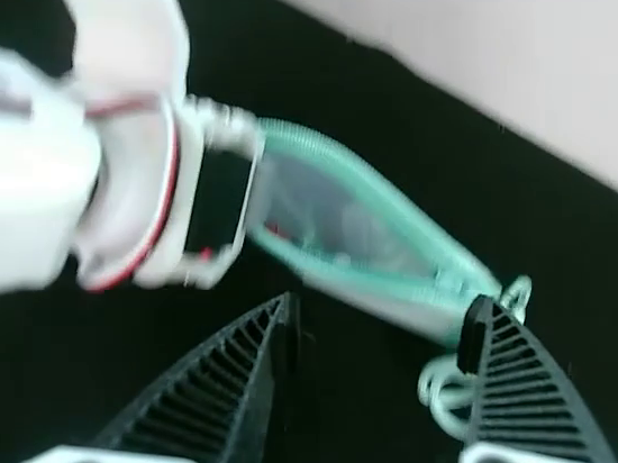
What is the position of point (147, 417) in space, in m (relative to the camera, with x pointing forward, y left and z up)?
(0.091, 0.028, -0.033)

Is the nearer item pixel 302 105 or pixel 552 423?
pixel 552 423

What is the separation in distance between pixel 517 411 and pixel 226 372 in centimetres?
5.6

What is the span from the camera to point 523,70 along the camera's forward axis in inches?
16.70

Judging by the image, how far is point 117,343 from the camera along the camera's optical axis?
0.385 metres

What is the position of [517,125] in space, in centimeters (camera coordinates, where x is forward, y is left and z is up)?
(46.2, -19.0, 9.7)

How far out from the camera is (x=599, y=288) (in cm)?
40.0

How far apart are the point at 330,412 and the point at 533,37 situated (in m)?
0.326

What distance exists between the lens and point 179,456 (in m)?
0.085

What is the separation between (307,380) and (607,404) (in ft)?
0.700

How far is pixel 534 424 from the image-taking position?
3.37 inches

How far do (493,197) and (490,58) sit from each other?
0.389 ft

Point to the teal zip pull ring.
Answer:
(447,393)

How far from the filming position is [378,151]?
0.465 metres

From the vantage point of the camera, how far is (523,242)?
1.381ft

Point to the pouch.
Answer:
(343, 237)

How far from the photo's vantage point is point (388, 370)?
1.241 ft

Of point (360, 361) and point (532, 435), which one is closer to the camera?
point (532, 435)
